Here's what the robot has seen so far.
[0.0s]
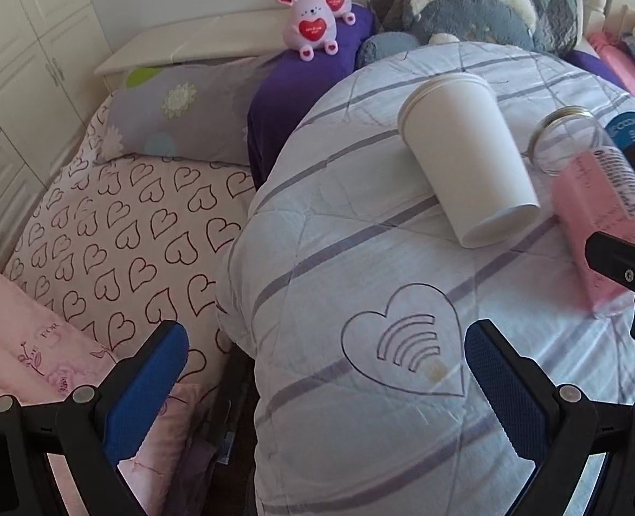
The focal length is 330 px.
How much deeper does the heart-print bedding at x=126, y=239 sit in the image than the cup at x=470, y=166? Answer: The additional distance from the camera to the heart-print bedding at x=126, y=239, beyond the cup at x=470, y=166, is 62.0 cm.
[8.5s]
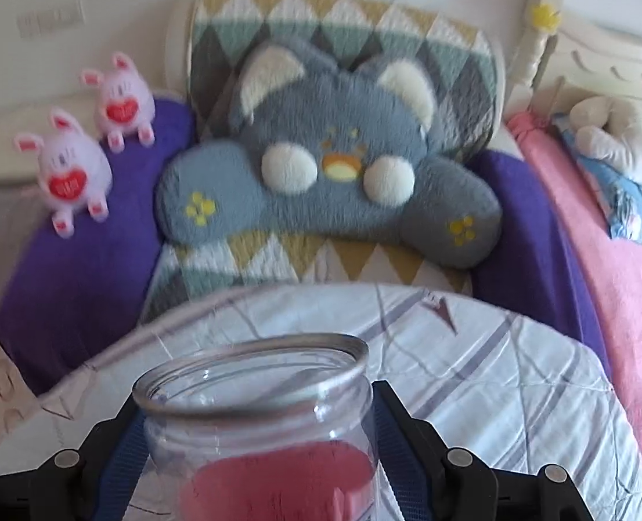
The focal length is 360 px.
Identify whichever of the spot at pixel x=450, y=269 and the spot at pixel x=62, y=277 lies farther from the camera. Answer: In terms of distance to the camera, between the spot at pixel x=450, y=269 and the spot at pixel x=62, y=277 the larger belongs to the spot at pixel x=450, y=269.
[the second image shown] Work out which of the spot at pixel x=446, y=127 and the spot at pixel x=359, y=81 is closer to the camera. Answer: Of the spot at pixel x=446, y=127 and the spot at pixel x=359, y=81, the lower depth value goes to the spot at pixel x=359, y=81.
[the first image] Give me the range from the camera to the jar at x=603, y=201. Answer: The depth at the jar at x=603, y=201 is 13.8 cm.
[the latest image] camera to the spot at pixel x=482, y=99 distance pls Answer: The distance between the lens and the spot at pixel x=482, y=99 is 68.8 cm.
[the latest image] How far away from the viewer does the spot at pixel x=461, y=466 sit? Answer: Measured from the camera, the spot at pixel x=461, y=466 is 7.1 cm away.
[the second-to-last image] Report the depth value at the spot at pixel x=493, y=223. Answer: The spot at pixel x=493, y=223 sits 16.3 cm from the camera.
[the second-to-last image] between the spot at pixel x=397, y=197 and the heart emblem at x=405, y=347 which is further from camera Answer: Checking the spot at pixel x=397, y=197 against the heart emblem at x=405, y=347, the farther from the camera turns out to be the spot at pixel x=397, y=197.
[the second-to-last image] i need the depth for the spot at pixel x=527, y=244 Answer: The camera is separated from the spot at pixel x=527, y=244 by 18.8 cm.
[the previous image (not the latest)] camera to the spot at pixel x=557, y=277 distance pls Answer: As far as I can tell, the spot at pixel x=557, y=277 is 17.4 cm from the camera.
